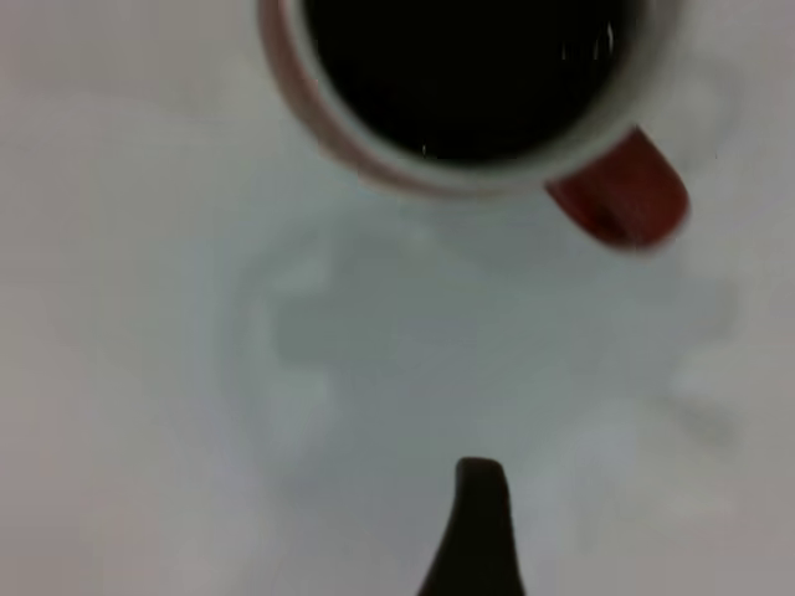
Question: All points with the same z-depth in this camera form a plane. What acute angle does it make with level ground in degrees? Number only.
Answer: 15

